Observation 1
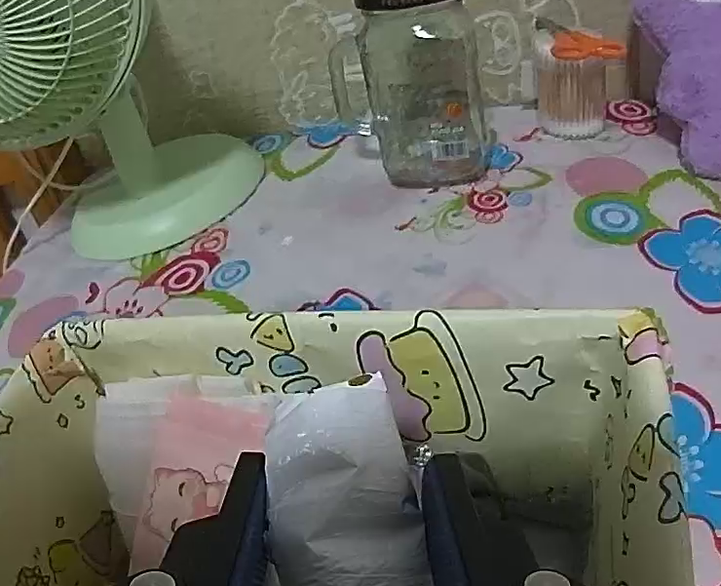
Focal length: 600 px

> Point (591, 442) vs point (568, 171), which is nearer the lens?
point (591, 442)
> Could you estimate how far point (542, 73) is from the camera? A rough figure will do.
42 cm
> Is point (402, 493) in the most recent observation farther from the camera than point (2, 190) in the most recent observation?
no
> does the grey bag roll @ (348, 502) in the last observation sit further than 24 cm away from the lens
no
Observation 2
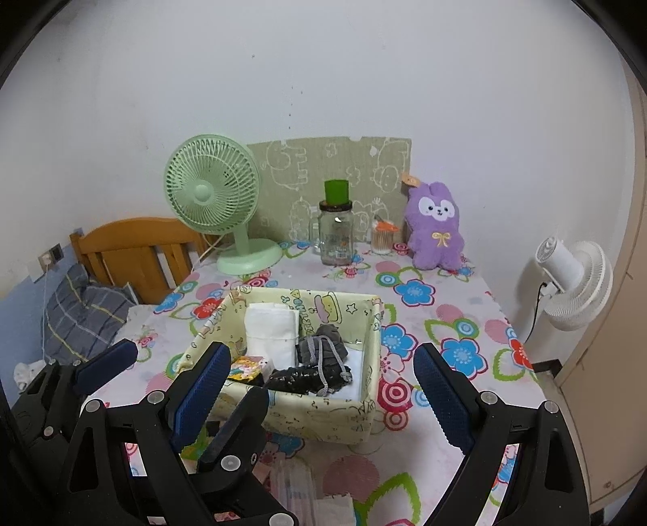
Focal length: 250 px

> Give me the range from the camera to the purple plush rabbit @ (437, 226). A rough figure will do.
50 cm
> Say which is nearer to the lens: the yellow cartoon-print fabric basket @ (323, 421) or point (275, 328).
the yellow cartoon-print fabric basket @ (323, 421)
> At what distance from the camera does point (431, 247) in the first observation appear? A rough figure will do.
36 cm
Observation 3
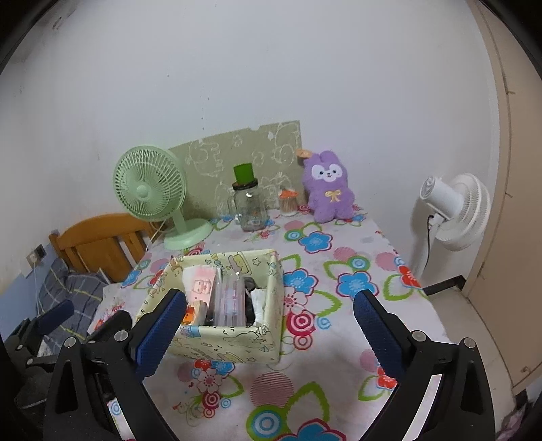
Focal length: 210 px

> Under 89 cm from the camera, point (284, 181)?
yes
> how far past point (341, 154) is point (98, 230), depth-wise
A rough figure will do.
11 cm
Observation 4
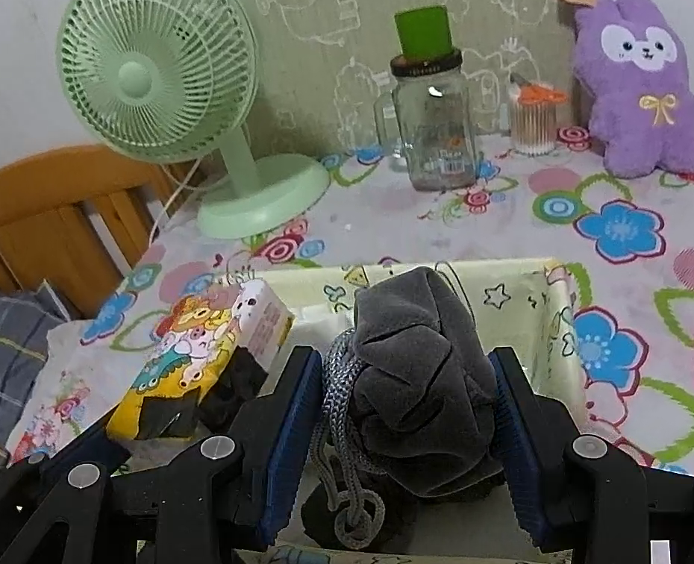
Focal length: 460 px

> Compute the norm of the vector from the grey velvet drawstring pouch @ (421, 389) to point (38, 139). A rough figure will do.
89 cm
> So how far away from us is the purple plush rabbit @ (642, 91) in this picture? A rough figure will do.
36 cm
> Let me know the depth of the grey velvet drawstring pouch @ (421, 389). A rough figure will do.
10 cm
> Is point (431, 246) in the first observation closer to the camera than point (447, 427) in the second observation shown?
no
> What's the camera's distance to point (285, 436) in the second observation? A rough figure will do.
24 cm
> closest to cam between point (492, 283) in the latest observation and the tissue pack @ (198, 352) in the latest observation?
the tissue pack @ (198, 352) in the latest observation
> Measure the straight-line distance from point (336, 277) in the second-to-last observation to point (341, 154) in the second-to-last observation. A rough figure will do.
43 cm
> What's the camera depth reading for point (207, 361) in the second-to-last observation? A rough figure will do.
27 cm
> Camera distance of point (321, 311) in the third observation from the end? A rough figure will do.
32 cm
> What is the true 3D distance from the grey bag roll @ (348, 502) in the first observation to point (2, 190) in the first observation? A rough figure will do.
67 cm
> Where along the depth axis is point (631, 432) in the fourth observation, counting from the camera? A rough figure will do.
22 cm
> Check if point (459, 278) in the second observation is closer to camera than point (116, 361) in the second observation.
no
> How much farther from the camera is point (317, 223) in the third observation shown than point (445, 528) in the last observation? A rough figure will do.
37 cm
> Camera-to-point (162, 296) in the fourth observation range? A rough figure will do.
46 cm
